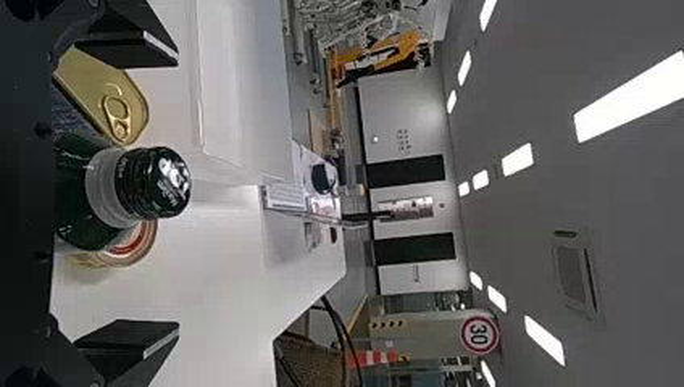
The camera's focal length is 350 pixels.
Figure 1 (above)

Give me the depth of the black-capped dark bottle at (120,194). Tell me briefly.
Maybe 0.5ft.
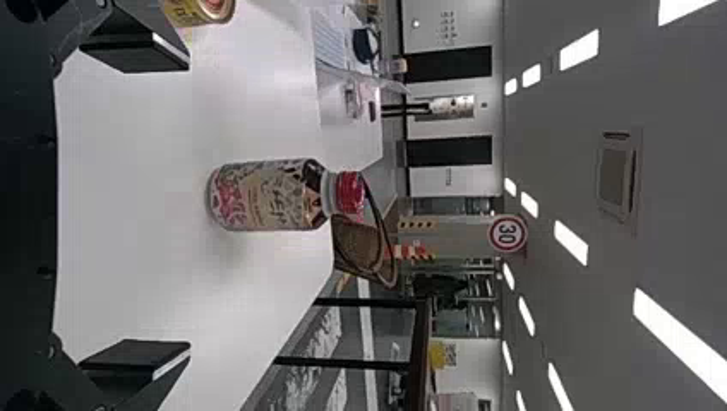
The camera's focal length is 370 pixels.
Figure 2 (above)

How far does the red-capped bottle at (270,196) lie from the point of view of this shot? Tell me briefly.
1.0ft from the camera.
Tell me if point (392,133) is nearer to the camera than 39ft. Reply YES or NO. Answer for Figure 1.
YES.
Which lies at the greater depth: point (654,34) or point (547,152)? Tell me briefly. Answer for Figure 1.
Point (547,152).
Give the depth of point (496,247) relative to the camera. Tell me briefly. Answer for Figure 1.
Estimated at 20.4ft.
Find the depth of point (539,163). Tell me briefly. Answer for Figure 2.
I'd say 20.4ft.
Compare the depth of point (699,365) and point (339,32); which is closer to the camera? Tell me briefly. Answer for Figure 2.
I'd say point (339,32).
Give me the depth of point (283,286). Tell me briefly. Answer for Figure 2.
I'd say 1.6ft.
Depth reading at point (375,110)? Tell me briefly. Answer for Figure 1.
Maybe 27.7ft.
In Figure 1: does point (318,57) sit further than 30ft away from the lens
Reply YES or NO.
NO.
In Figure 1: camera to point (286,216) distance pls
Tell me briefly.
Maybe 3.6ft.
